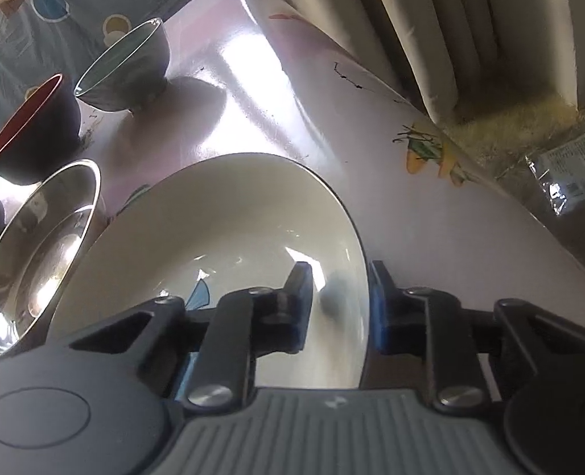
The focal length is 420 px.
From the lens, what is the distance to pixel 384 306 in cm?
10.2

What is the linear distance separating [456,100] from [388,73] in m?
0.16

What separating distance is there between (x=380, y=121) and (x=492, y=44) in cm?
81.4

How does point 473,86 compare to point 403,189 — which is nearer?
point 403,189

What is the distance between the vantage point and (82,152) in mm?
474

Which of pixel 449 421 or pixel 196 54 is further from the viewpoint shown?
pixel 196 54

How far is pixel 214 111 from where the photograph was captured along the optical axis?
1.162 ft

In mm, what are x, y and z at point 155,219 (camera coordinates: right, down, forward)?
(-76, -9, 229)

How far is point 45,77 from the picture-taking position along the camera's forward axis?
1728mm

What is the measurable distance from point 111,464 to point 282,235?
0.505ft

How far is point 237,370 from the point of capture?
0.07m

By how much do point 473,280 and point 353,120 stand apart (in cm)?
13.6

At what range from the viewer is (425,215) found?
19.7 cm

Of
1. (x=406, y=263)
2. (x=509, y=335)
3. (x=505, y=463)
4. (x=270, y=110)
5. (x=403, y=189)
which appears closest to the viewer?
(x=505, y=463)

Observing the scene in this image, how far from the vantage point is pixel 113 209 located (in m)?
0.35

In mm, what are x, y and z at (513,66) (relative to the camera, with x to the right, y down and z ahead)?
(514, -391, 852)

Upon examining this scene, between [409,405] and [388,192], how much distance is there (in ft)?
0.55

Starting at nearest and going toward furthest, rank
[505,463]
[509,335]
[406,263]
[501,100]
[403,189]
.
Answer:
[505,463], [509,335], [406,263], [403,189], [501,100]

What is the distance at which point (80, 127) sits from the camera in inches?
19.69

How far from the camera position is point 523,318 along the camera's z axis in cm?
7.9

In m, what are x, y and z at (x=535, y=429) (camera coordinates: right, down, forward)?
(0.032, 0.028, 0.048)

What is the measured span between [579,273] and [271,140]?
8.20 inches

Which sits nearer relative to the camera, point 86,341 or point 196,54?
point 86,341
